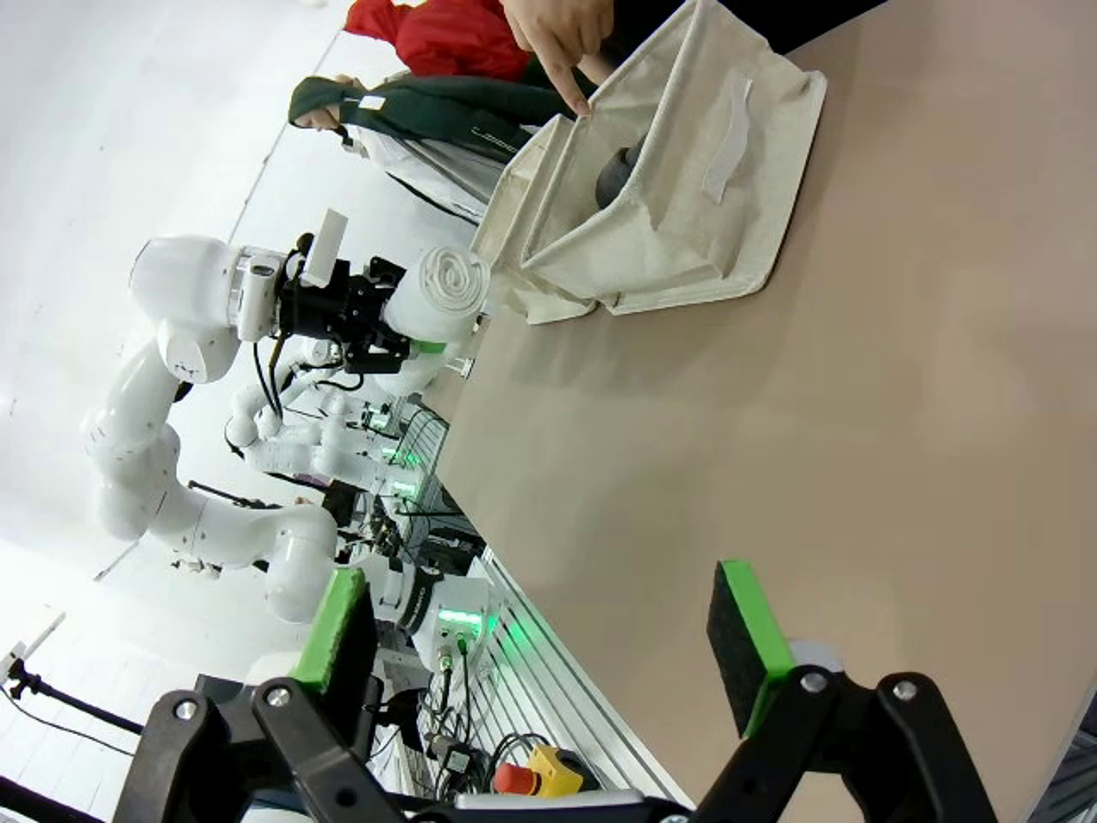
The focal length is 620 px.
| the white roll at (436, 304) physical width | 8.0 centimeters |
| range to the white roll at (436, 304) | 56.7 centimeters |
